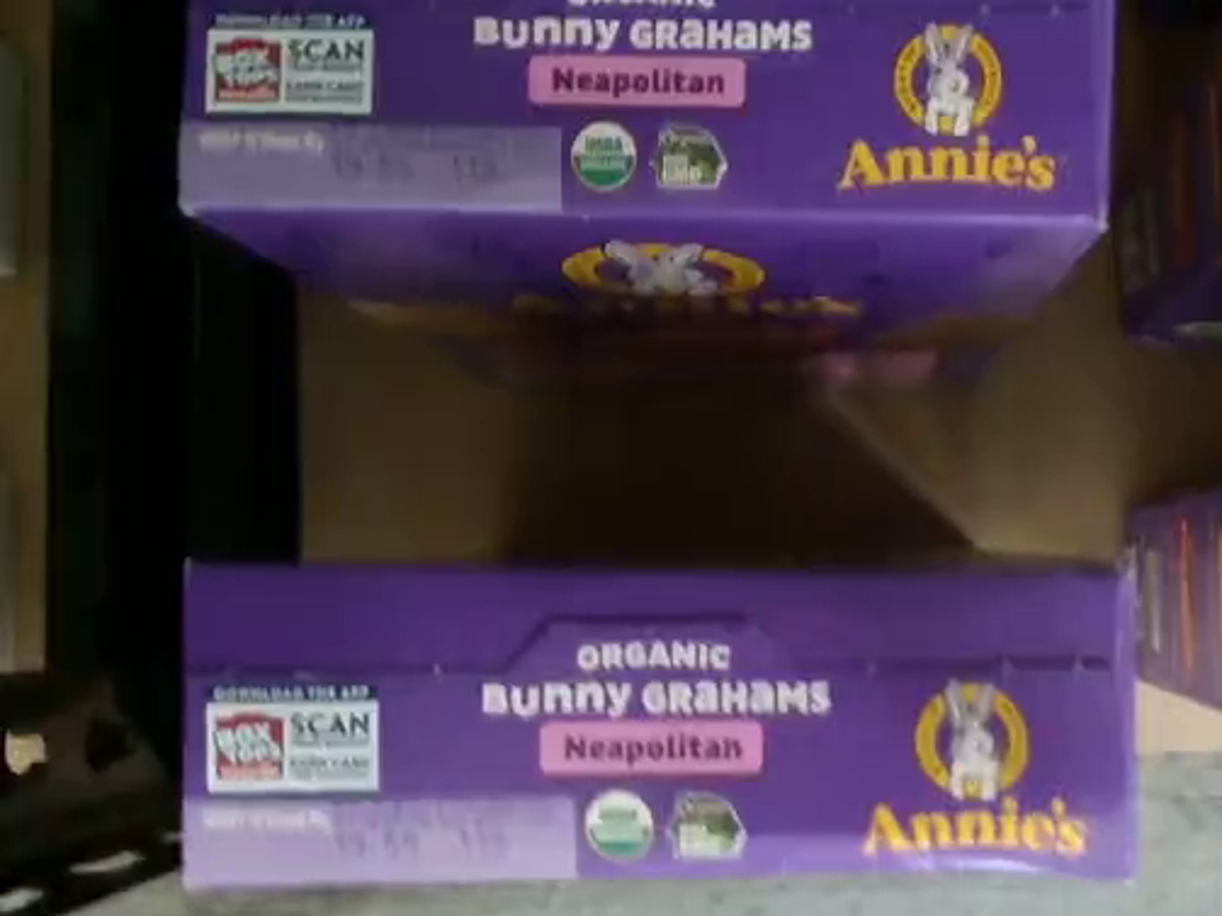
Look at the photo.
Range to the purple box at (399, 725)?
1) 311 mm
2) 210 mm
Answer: 2)
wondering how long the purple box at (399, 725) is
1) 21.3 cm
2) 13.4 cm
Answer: 2)
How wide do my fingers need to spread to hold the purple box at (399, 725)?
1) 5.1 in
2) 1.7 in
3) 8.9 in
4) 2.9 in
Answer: 2)
